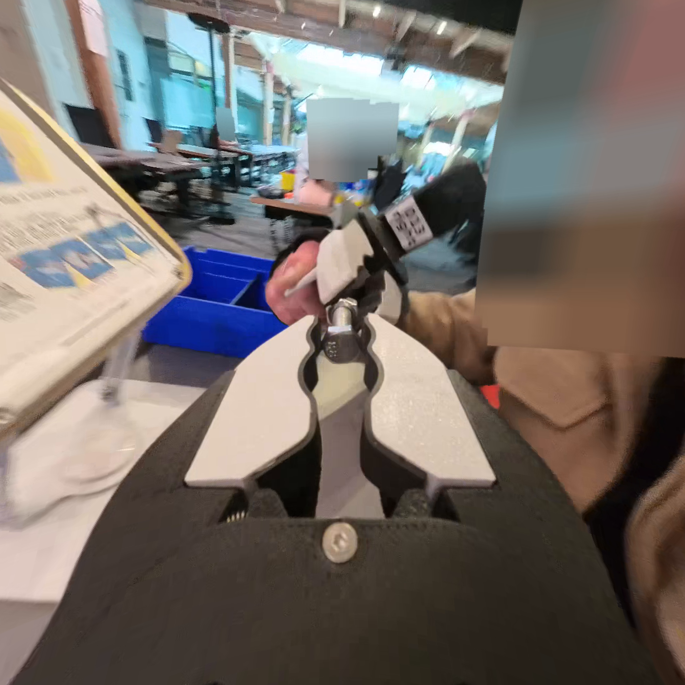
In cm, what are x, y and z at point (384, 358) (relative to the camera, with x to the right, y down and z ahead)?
(1.4, 0.5, 9.9)

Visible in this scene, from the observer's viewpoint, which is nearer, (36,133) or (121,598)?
(121,598)

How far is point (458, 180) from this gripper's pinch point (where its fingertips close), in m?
0.156

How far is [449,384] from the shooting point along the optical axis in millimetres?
88

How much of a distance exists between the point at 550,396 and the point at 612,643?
0.331 m

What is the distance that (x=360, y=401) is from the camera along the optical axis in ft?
1.439

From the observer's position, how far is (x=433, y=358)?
0.098 meters

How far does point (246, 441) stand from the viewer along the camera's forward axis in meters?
0.070

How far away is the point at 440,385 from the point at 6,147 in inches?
14.36

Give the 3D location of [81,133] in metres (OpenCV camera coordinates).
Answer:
(-2.460, -1.969, 2.705)

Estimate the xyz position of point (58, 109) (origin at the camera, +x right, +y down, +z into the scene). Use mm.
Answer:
(-4485, -3679, 4542)

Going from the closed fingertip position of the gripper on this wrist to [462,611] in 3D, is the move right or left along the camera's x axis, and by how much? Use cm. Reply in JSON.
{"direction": "right", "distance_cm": 1.7}

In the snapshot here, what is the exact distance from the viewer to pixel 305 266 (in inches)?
7.37

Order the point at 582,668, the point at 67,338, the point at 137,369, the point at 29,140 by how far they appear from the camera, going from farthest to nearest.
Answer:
the point at 137,369 → the point at 29,140 → the point at 67,338 → the point at 582,668

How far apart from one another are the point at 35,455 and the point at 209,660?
389mm

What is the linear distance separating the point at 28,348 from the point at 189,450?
0.189m

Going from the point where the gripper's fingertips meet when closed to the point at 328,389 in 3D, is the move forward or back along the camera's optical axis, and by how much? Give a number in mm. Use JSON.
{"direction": "forward", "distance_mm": 306}

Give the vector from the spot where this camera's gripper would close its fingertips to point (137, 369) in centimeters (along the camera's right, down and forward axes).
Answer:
(-29.5, 5.0, 27.0)

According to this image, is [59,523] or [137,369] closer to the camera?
[59,523]

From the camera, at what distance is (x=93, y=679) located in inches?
1.43

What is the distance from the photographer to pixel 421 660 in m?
0.038

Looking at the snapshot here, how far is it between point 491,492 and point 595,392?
0.313 m

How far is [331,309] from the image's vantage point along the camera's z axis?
149 millimetres

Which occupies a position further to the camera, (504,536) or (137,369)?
(137,369)

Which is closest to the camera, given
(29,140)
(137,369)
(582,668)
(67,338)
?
(582,668)

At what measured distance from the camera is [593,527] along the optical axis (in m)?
0.275

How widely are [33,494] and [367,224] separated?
0.375m
